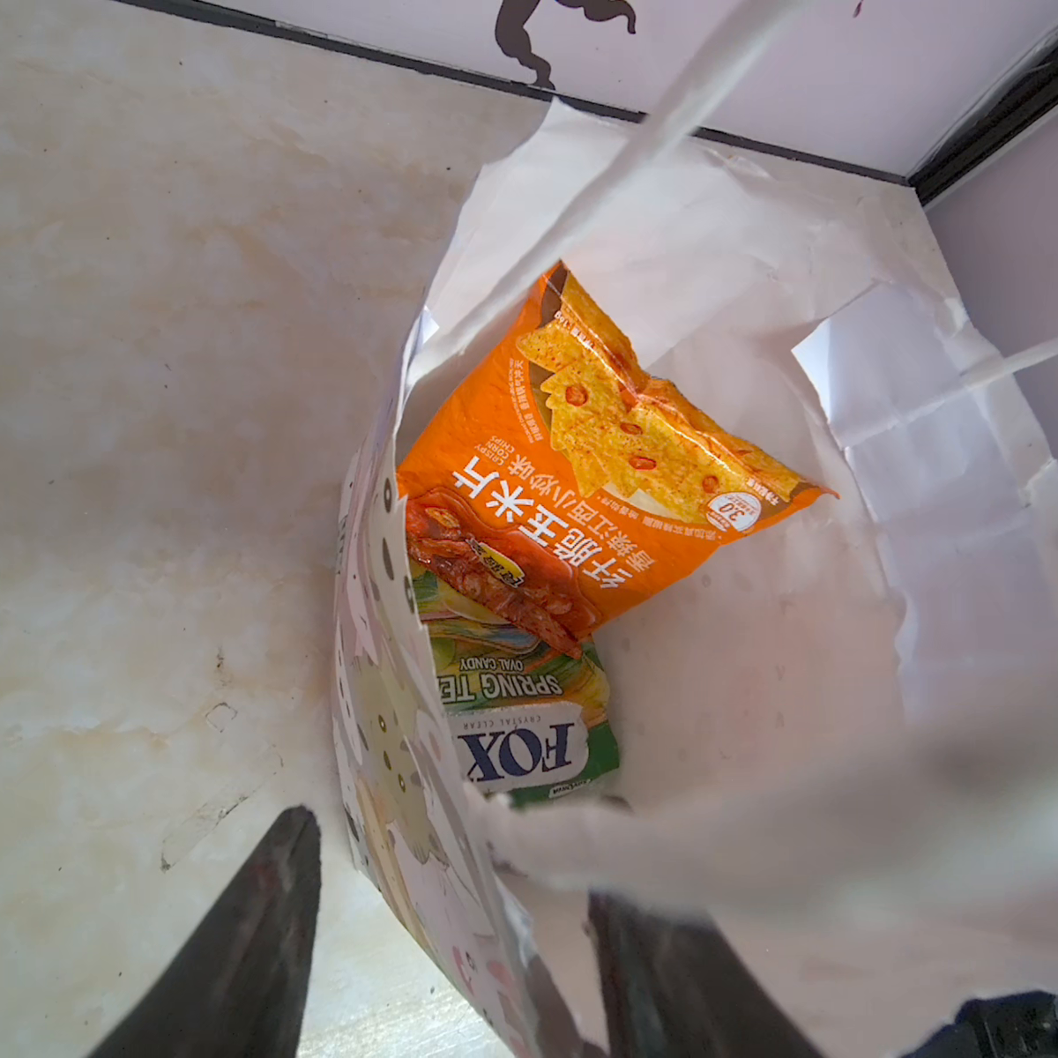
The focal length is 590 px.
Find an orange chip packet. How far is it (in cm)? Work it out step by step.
Location: (577, 487)
Opposite edges: (458, 387), (683, 578)
Span in pixels = √((683 - 458)² + (578 - 387)²) = 295 px
Real span ≈ 12.3 cm
Distance from the camera = focal length · real span / span in pixels = 590 · 12.3 / 295 = 24.6 cm
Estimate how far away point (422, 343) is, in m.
0.125
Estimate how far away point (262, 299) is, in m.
0.396
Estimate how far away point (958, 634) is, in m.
0.175
